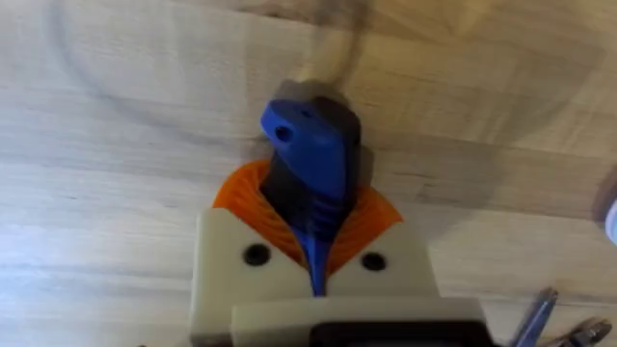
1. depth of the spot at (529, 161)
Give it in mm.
205
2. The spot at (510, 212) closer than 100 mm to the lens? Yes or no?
no
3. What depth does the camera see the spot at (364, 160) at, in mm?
197
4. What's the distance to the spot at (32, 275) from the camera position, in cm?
23.4
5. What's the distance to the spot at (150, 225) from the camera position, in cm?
21.6
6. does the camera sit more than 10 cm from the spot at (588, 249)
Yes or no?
yes
